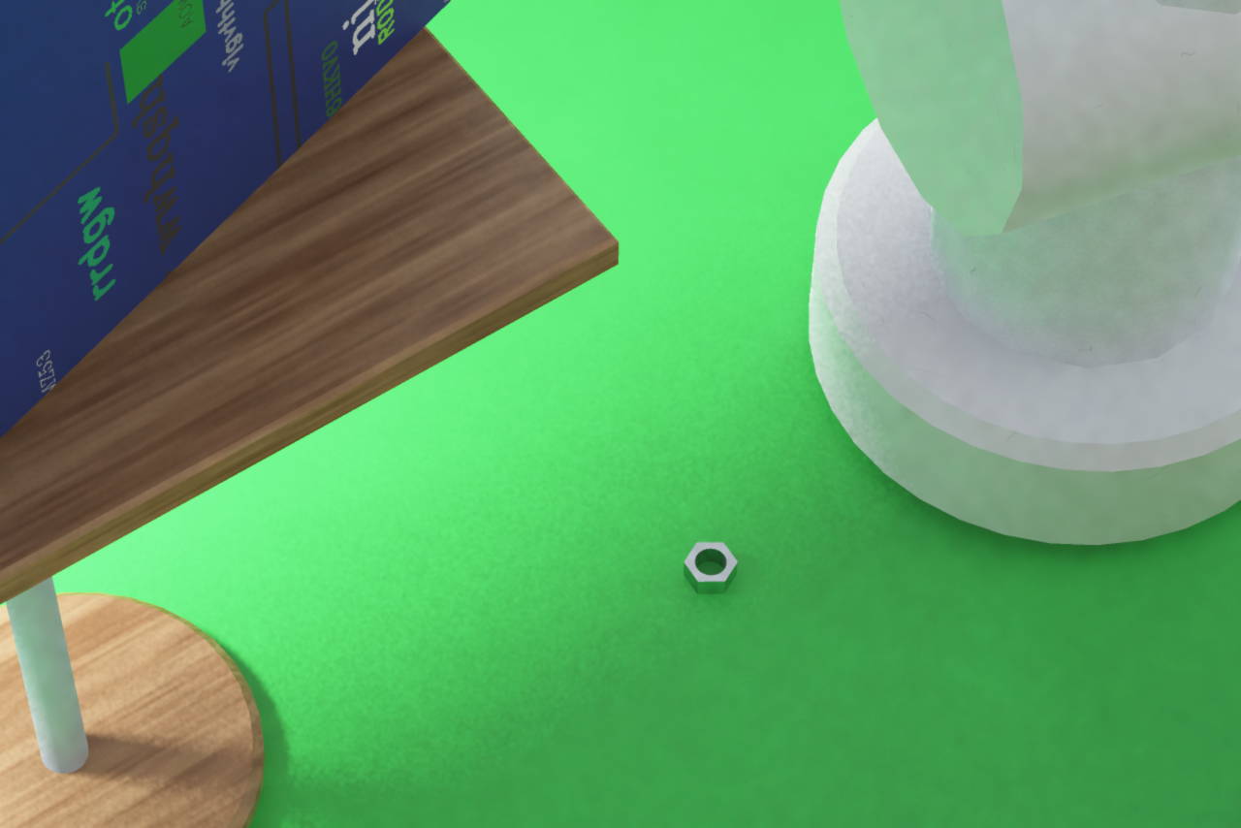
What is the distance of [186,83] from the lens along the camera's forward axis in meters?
0.551

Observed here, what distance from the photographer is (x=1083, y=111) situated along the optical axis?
0.640m

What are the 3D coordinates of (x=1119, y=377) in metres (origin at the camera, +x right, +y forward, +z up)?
(0.102, 0.731, 0.007)

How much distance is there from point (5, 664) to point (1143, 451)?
23.4 centimetres

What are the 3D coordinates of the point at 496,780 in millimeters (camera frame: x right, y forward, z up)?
(-25, 714, -73)

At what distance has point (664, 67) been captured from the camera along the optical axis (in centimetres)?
82.4

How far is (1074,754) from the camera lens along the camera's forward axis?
0.719 m

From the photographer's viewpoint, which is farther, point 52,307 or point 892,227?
point 892,227

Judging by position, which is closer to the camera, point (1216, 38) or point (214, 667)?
point (1216, 38)

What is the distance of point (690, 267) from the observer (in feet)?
2.592

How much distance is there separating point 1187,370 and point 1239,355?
1.2cm

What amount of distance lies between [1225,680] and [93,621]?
23.1 cm

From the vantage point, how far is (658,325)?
78.0cm

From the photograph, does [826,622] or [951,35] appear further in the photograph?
[826,622]

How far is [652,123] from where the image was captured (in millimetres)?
814

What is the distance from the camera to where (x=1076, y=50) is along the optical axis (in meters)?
0.634

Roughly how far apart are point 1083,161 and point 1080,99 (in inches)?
0.58

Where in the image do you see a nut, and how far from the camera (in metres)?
(710, 556), 0.743 metres
